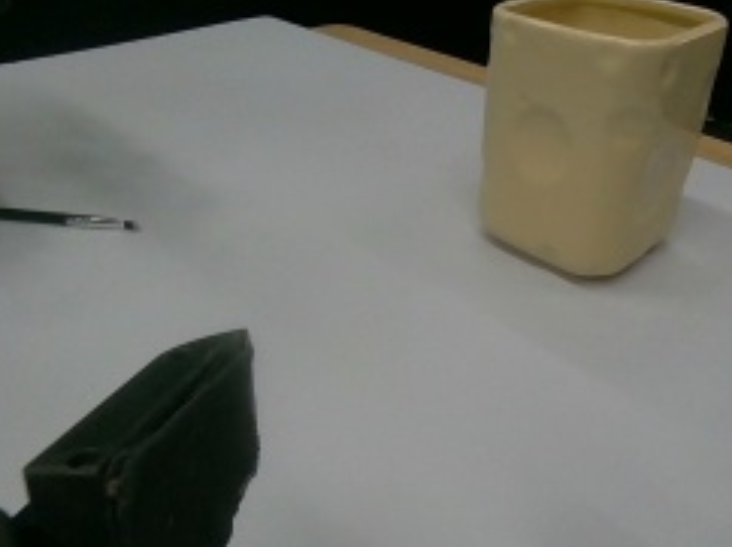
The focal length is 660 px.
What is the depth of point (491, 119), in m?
0.30
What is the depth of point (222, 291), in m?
0.30
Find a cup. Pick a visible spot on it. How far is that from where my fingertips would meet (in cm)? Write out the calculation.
Where the fingertips would meet: pixel (503, 388), depth: about 11.2 cm
Cup: pixel (603, 55), depth: about 24.8 cm
Ahead = object depth - fingertip depth = 24.8 - 11.2 = 13.6 cm
Right of the fingertips: about 4.9 cm
Down from the fingertips: about -11.6 cm
Straight-line distance = sqrt(ahead^2 + right^2 + down^2) = sqrt(13.6^2 + 4.9^2 + (-11.6)^2) = 18.5 cm
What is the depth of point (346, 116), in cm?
46.9
